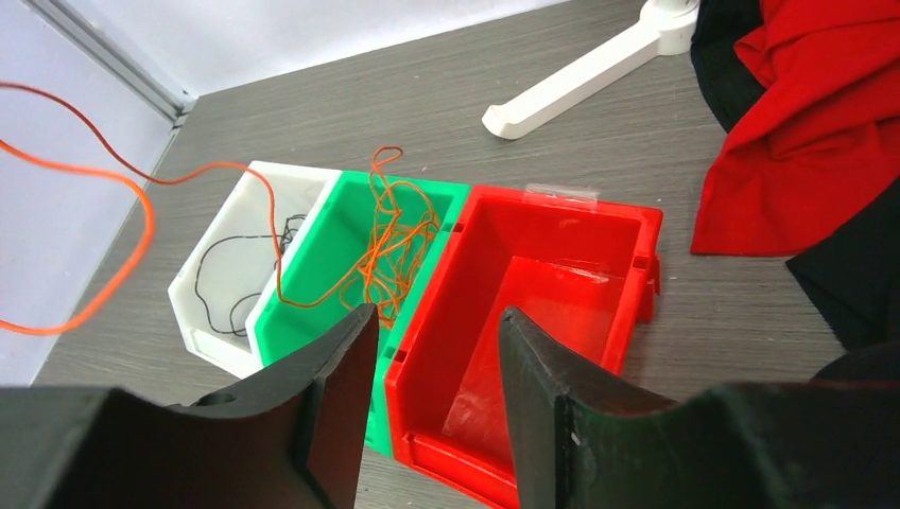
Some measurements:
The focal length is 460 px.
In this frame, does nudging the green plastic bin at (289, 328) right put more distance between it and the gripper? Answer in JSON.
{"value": false}
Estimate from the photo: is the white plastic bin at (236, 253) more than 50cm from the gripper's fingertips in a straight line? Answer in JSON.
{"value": false}
